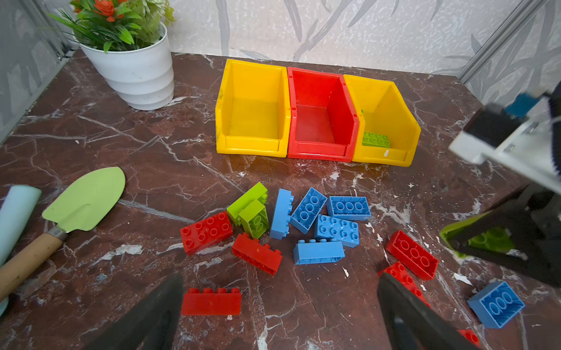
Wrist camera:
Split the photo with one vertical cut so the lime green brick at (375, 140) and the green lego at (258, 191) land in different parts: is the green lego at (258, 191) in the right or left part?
left
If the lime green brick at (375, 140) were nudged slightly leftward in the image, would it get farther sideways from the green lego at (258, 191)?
no
